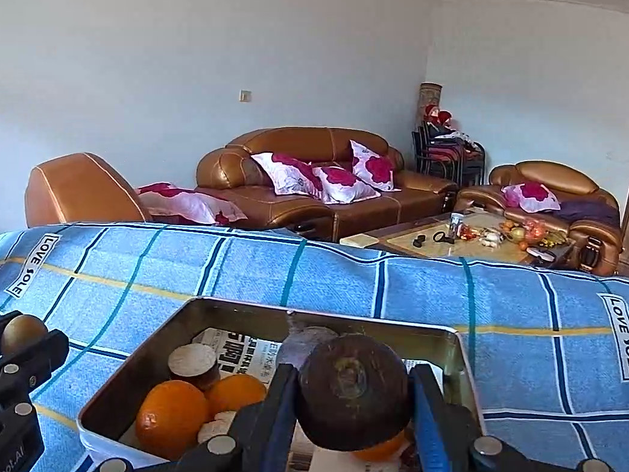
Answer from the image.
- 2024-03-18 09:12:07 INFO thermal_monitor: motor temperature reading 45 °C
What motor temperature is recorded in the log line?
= 45 °C
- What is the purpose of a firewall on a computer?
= A firewall monitors network traffic and blocks connections that are not permitted.
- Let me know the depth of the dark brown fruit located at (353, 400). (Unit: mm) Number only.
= 104
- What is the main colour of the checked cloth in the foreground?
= The main colour of the checked cloth is blue.
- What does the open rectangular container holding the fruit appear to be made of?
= Metal
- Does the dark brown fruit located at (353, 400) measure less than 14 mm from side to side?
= No
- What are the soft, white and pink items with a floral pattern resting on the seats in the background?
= Cushions
